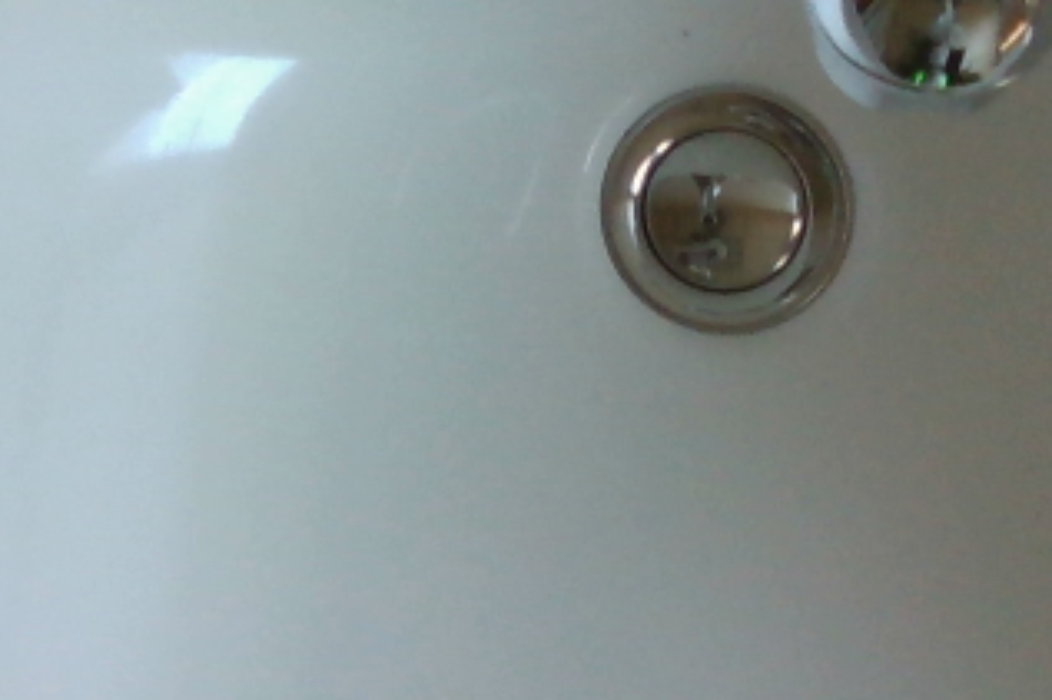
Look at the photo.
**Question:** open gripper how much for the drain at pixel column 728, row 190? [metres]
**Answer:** Around 0.056 m

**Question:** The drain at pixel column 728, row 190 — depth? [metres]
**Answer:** Around 0.454 m

